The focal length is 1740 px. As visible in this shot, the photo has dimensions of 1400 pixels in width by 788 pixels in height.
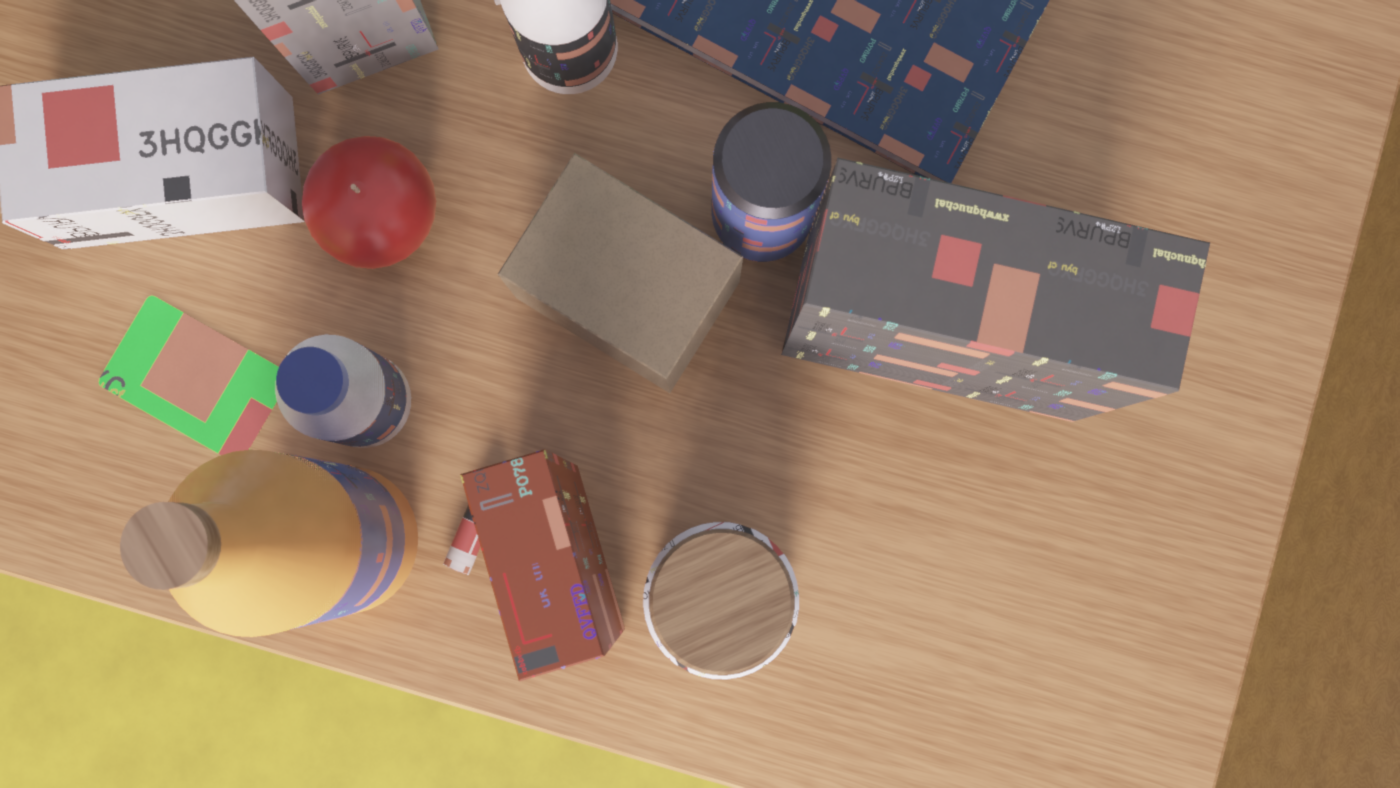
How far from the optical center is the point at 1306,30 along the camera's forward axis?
0.915 metres

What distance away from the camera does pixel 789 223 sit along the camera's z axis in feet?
2.612

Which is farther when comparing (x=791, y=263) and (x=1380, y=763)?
(x=1380, y=763)

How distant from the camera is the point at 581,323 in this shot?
815mm

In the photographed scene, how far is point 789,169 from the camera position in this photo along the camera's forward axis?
774mm

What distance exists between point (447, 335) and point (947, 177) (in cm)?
27.0

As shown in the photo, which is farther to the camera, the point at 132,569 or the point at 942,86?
the point at 942,86

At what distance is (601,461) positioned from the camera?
0.898 meters

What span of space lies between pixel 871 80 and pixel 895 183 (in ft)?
0.679

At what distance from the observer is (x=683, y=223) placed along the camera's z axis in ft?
2.686

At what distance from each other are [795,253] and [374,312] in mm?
221

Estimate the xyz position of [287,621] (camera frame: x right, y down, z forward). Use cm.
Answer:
(-16.6, 9.2, 70.3)

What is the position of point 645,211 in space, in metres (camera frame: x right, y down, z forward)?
(-0.026, -0.086, 0.819)

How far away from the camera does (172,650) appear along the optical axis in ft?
5.346

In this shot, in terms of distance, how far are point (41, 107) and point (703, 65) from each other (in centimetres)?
32.8

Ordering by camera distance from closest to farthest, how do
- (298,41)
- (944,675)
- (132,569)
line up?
(132,569) < (298,41) < (944,675)

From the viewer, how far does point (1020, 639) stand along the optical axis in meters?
0.891
